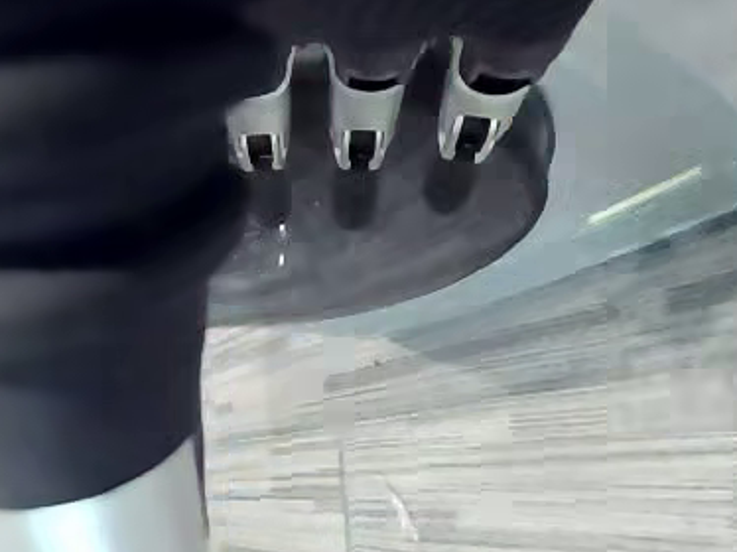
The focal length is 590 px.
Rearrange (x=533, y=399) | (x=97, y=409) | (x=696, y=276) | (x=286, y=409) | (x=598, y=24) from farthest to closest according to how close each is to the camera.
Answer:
1. (x=286, y=409)
2. (x=533, y=399)
3. (x=696, y=276)
4. (x=598, y=24)
5. (x=97, y=409)

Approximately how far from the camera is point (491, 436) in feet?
2.547

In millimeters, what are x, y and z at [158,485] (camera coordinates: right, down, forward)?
(-25, 25, 70)

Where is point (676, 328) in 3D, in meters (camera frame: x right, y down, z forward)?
(0.309, 0.053, 0.618)

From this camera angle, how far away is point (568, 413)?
2.292 feet

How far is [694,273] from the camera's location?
2.011 feet

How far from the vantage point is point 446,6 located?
0.062 meters

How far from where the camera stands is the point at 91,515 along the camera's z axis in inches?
2.56

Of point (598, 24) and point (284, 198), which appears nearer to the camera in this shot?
point (284, 198)

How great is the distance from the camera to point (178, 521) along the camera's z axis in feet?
0.242

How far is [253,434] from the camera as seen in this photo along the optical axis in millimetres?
1251

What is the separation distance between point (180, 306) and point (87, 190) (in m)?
0.016

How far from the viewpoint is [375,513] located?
0.929 metres

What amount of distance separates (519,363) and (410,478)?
10.10 inches

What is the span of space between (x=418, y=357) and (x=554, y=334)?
0.231 metres

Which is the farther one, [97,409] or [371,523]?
[371,523]

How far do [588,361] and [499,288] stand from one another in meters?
0.131

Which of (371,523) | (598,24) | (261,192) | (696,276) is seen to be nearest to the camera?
(261,192)

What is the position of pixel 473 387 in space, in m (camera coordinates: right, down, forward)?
(0.141, 0.151, 0.809)

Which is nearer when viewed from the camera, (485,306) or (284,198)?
(284,198)

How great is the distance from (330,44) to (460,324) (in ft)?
2.610

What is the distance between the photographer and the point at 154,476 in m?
0.069

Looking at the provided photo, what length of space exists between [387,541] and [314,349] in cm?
36.1
